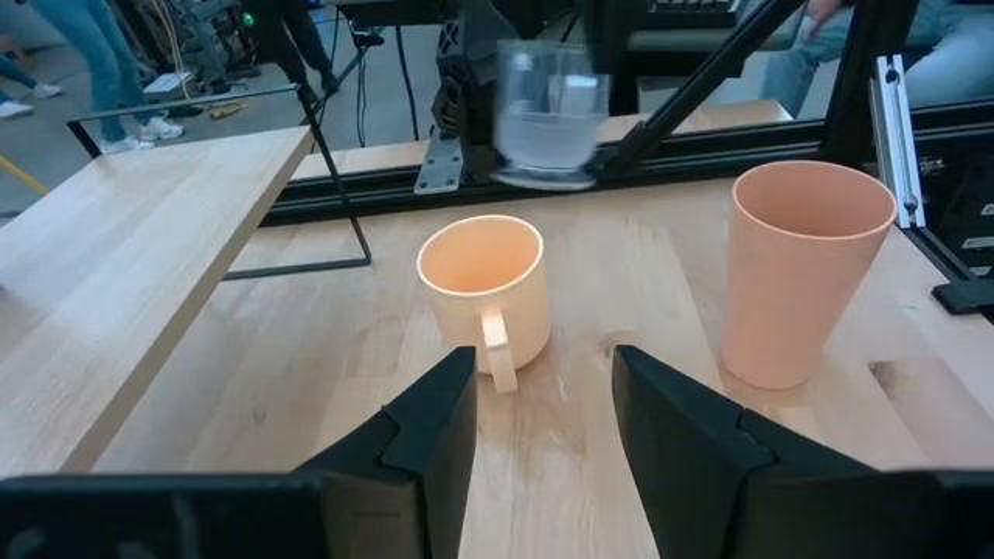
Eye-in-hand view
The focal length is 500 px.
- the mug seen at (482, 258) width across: 0.076 m
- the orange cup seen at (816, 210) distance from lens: 0.293 m
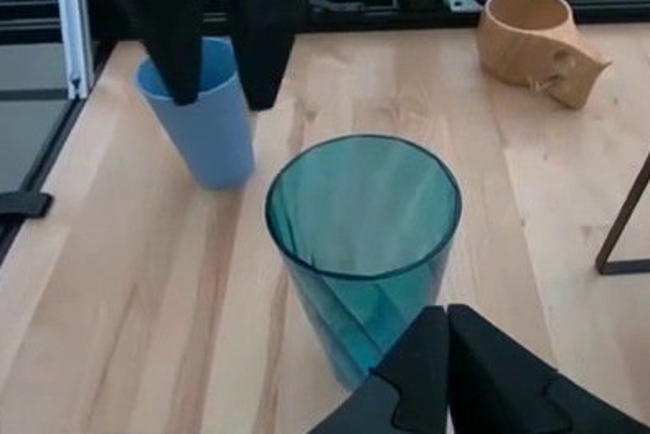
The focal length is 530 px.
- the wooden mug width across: 0.131 m
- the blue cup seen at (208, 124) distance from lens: 0.402 m
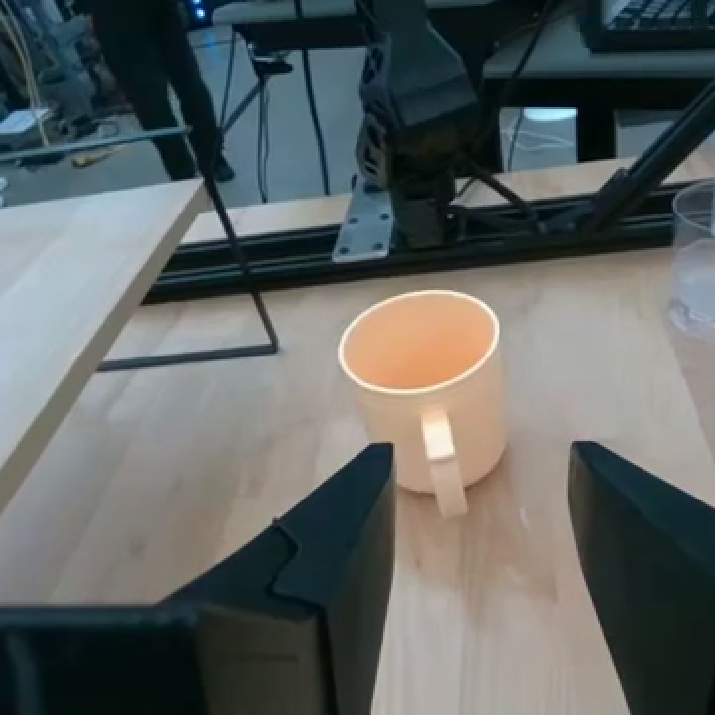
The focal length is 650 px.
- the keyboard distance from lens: 0.669 m
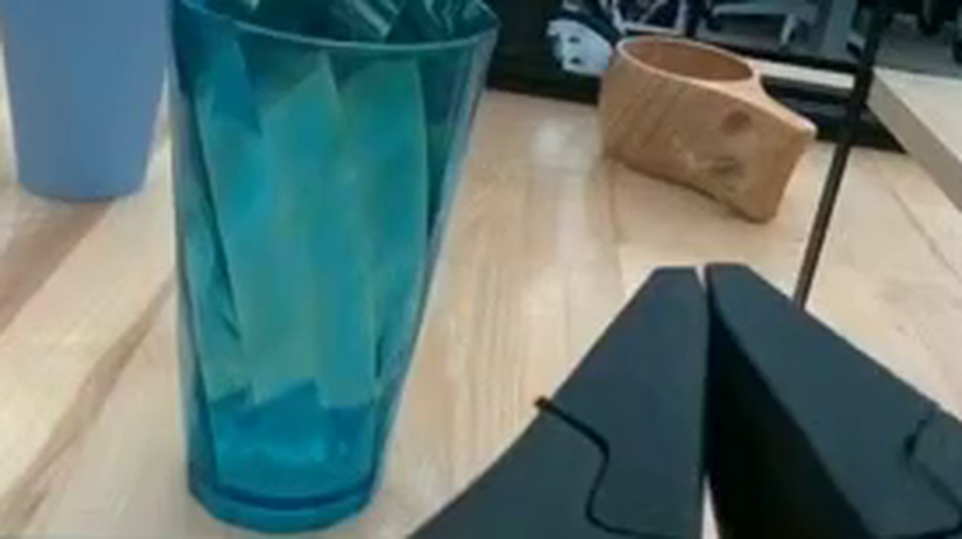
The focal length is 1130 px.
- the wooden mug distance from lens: 0.631 m
